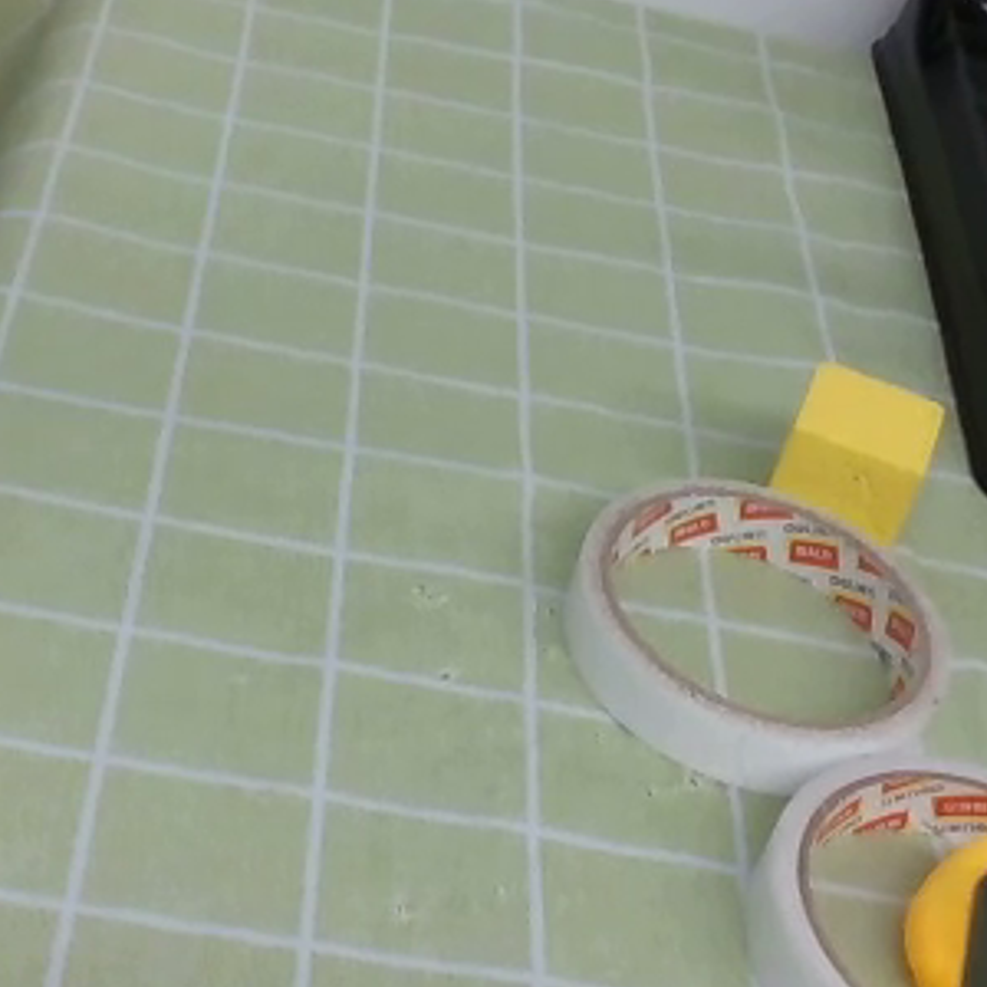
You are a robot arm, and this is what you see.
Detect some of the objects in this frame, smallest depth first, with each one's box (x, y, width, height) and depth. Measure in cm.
white tape roll: [563, 480, 385, 313]; 46.6 cm
yellow block: [770, 362, 174, 181]; 52.1 cm

